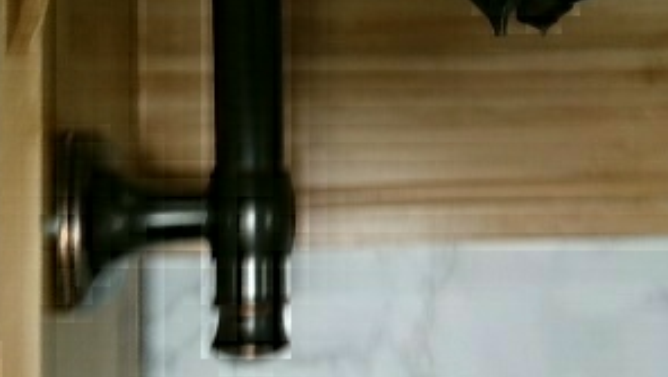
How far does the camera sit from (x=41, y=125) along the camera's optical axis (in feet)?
0.627

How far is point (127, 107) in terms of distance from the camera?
270mm

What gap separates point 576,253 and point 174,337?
172mm

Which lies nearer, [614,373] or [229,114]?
[229,114]

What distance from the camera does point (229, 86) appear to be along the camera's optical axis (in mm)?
225

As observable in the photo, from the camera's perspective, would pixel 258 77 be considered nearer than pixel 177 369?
Yes

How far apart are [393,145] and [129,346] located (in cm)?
12.8

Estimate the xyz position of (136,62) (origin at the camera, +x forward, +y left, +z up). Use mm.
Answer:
(282, 78, 50)

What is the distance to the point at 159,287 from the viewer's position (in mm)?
297

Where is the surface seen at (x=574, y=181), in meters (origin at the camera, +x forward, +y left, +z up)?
(0.282, -0.099, 0.003)

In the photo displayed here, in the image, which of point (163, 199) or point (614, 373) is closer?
point (163, 199)

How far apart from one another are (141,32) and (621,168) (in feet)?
0.670

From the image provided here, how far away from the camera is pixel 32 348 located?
0.619 feet

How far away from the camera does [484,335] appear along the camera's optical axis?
11.58 inches

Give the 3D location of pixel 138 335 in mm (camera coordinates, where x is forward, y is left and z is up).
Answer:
(290, 78, -59)

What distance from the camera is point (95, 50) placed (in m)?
0.236

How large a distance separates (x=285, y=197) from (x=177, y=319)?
10.0cm

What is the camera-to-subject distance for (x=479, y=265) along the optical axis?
29.4cm

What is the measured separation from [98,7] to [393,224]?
0.135 meters

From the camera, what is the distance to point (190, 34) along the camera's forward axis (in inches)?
11.20

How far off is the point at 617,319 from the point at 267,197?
16.8 cm
